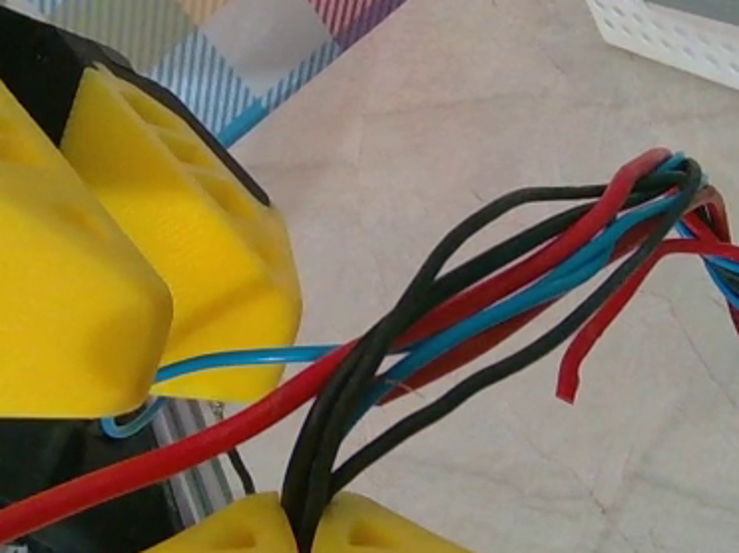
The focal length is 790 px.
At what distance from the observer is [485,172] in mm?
478

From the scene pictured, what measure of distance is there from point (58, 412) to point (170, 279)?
0.043m

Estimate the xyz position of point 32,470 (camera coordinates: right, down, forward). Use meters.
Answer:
(-0.157, 0.091, 0.353)

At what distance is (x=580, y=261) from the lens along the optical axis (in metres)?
0.105

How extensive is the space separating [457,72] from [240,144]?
0.194 m

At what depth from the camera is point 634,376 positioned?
0.359 meters

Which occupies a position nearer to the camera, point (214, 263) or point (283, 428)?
point (214, 263)

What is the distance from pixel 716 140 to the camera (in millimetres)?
410

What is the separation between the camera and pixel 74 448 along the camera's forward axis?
1.277ft

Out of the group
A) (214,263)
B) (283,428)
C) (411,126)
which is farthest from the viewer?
(411,126)

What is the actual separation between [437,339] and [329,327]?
1.231ft

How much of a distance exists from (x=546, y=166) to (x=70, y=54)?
35.9 centimetres

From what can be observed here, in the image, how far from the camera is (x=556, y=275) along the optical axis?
0.333 feet

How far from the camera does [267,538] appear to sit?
8.0cm

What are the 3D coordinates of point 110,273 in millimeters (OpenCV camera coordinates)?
(-26, 0, 78)

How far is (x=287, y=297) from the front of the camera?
11.3 centimetres

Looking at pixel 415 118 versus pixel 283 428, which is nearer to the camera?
pixel 283 428
